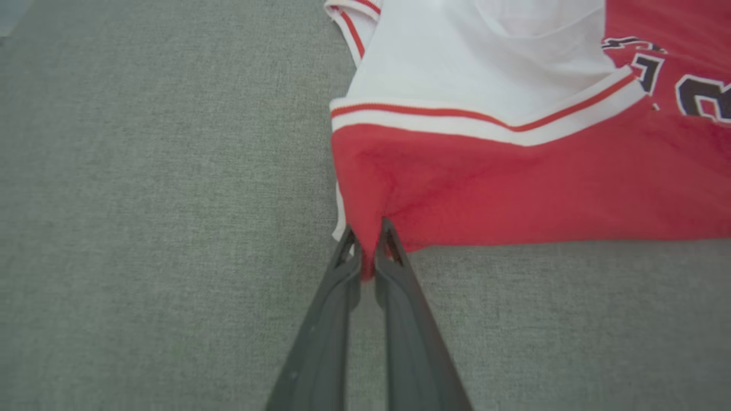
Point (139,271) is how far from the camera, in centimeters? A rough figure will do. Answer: From the lens, point (139,271) is about 12 centimetres away.
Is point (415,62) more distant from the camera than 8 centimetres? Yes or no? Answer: yes
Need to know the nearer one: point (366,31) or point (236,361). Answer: In this photo, of point (366,31) and point (236,361), the one closer to the camera is point (236,361).
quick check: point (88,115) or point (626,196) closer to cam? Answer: Looking at point (88,115) and point (626,196), what sits nearer the lens is point (626,196).
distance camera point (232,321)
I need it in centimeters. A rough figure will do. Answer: As far as I can tell, point (232,321) is 11 centimetres from the camera.
